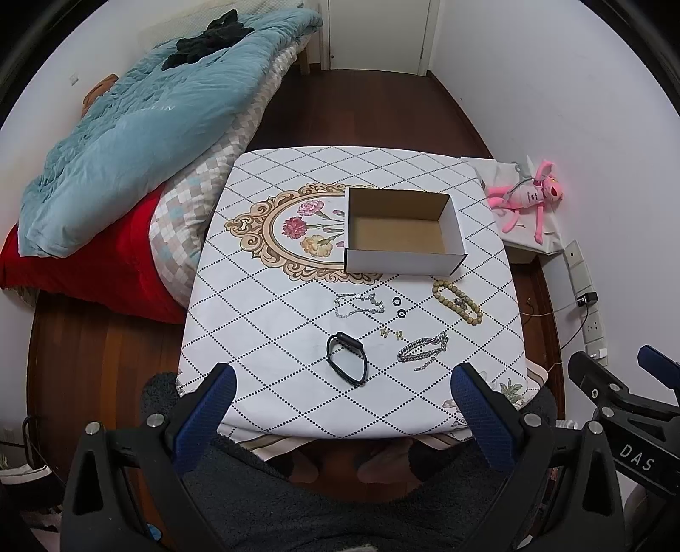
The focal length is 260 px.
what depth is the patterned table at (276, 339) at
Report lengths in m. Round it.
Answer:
~0.37 metres
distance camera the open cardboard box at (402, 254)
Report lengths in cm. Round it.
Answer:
~35 centimetres
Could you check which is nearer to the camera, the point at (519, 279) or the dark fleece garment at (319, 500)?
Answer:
The dark fleece garment at (319, 500)
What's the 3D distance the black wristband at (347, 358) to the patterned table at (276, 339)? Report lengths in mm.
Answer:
~106 millimetres
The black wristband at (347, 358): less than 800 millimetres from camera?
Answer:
Yes
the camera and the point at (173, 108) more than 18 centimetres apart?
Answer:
Yes
